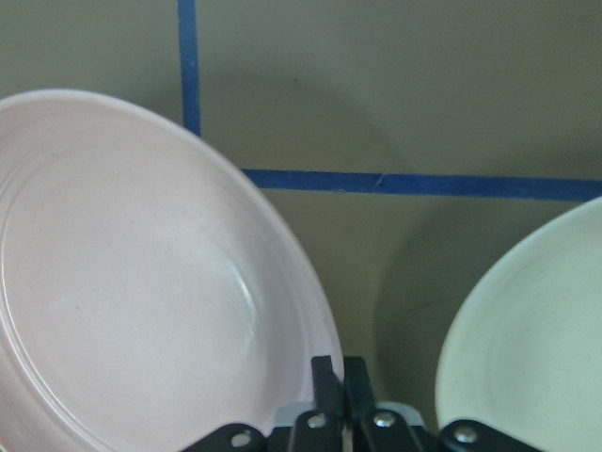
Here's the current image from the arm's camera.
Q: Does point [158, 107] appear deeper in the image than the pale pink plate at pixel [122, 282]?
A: yes
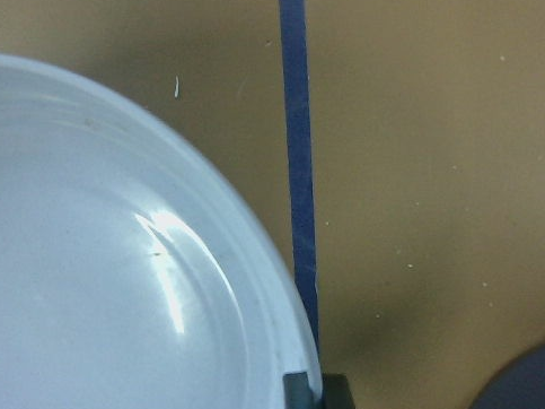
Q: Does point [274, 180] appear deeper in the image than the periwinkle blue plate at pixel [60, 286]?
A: yes
